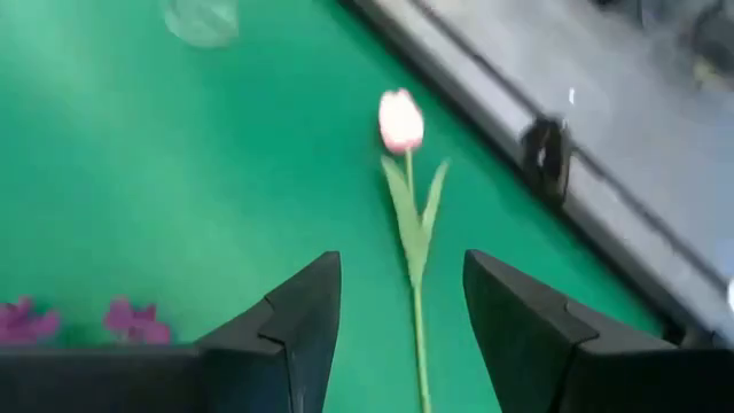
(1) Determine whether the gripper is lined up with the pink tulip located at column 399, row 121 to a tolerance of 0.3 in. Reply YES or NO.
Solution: NO
